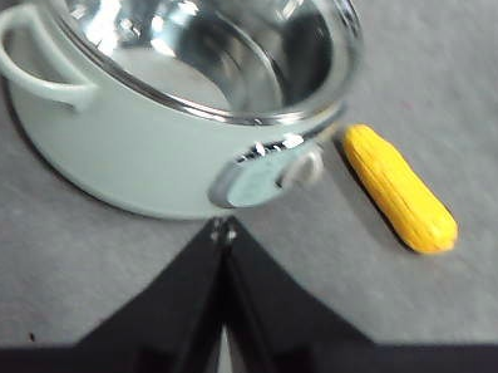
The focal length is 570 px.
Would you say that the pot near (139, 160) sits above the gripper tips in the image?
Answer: Yes.
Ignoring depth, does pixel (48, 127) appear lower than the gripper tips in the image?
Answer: No.
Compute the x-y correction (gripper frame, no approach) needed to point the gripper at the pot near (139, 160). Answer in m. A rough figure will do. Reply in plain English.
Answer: It's 0.05 metres left and 0.07 metres down in the gripper's frame.
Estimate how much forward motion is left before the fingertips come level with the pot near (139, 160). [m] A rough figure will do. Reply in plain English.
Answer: 0.20 metres in the pointing direction.
